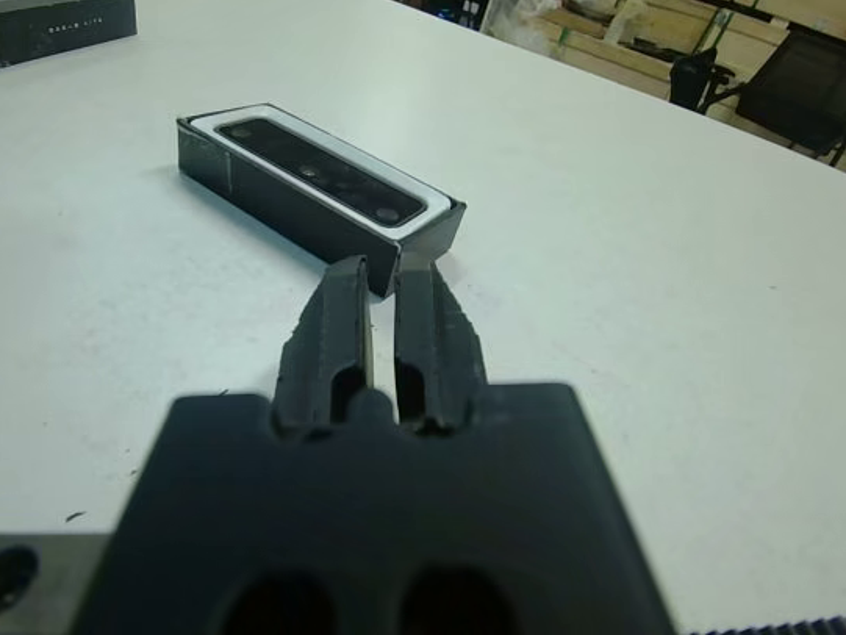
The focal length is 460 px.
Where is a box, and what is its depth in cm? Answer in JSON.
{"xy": [258, 190], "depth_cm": 16.7}
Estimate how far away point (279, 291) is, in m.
0.146
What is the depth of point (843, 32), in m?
2.163
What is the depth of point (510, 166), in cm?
27.9
